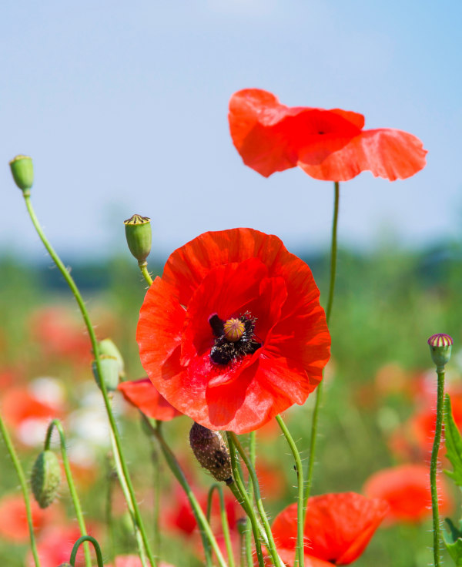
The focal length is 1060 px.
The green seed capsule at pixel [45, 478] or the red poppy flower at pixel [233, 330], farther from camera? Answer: green seed capsule
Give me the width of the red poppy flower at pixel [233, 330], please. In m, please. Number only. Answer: 0.061
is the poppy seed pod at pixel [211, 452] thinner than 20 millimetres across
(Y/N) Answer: Y
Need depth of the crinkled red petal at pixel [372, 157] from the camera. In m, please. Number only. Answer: 0.358
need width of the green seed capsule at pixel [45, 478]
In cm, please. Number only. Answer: 1.1
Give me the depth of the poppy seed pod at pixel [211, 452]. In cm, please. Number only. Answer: 32.1
